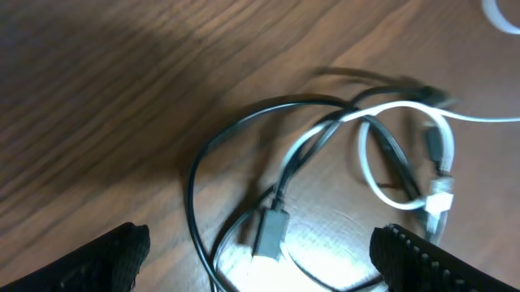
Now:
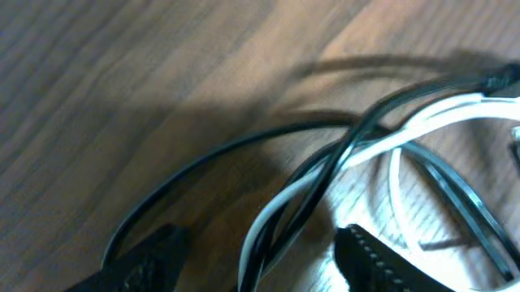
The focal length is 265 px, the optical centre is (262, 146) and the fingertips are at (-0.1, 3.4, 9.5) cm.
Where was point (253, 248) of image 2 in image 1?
[291, 157]
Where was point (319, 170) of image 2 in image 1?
[327, 124]
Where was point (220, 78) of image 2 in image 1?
[274, 65]
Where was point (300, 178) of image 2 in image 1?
[314, 128]
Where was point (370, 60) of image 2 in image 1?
[357, 72]
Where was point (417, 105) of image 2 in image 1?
[378, 101]
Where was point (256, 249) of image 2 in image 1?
[292, 159]
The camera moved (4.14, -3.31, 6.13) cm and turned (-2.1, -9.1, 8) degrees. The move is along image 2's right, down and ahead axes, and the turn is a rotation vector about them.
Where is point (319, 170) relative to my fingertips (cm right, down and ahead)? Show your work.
In image 1: (327, 124)
Lens distortion: small
Corrected for the turn = (327, 124) rotated by (2.1, 9.1, -8) degrees = (369, 100)
Shift in y = 100 - 170 = -70 px
Pixels from centre = 100 - 146 = -46 px
Depth = (focal length * move down - pixels from centre * move ahead) / shift = (265 * (-3.31) - (-46) * 6.13) / (-70) = (-877.15 - (-281.98)) / (-70) = -595.17 / (-70) = 8.5 cm
Right of the camera = (x - centre x) * depth / focal length = (319 - 262) * 8.5 / 265 = 1.8 cm
Down from the camera = (y - centre y) * depth / focal length = (170 - 146) * 8.5 / 265 = 0.8 cm
Offset = (right, down, depth) - fingertips = (1.8, 0.8, 8.5) - (-0.1, 3.4, 9.5) = (1.9, -2.6, -1.0) cm
If I closed now, would that point be between the fingertips? no
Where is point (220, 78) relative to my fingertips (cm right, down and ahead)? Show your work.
In image 1: (274, 65)
Lens distortion: small
Corrected for the turn = (274, 65) rotated by (2.1, 9.1, -8) degrees = (305, 49)
Shift in x = 305 - 220 = 85 px
Pixels from centre = 305 - 262 = 43 px
Depth = (focal length * move right - pixels from centre * move ahead) / shift = (265 * 4.14 - 43 * 6.13) / 85 = (1097.1 - 263.59) / 85 = 833.51 / 85 = 9.8 cm
Right of the camera = (x - centre x) * depth / focal length = (220 - 262) * 9.8 / 265 = -1.6 cm
Down from the camera = (y - centre y) * depth / focal length = (78 - 146) * 9.8 / 265 = -2.5 cm
Offset = (right, down, depth) - fingertips = (-1.6, -2.5, 9.8) - (-0.1, 3.4, 9.5) = (-1.5, -5.9, 0.3) cm
If I closed now, would that point be between the fingertips? no
